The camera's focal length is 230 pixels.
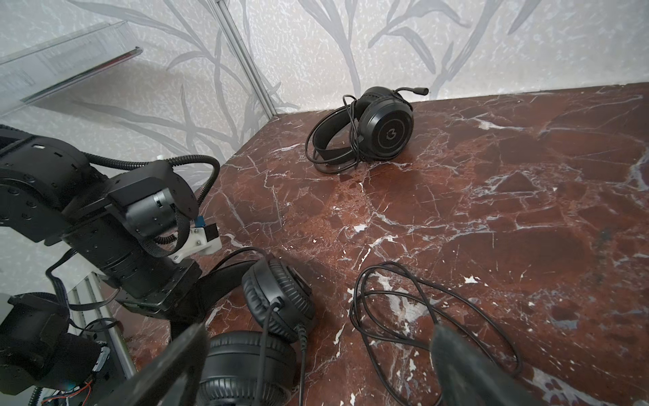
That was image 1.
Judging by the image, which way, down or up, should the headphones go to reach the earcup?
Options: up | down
down
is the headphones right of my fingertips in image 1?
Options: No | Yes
Yes
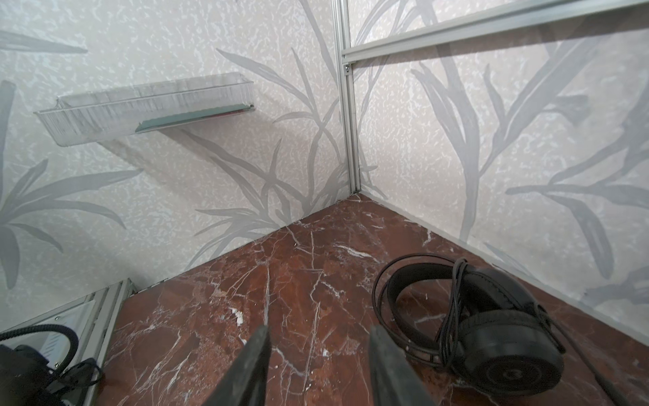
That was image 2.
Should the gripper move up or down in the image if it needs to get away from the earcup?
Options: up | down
up
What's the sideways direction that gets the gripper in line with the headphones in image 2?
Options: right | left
right
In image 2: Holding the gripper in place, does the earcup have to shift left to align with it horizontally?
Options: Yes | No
Yes
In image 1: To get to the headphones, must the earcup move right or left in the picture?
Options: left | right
right
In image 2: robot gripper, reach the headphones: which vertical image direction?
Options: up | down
down
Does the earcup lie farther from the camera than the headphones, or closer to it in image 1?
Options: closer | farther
closer
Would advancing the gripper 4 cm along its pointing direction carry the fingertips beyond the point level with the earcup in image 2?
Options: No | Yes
No
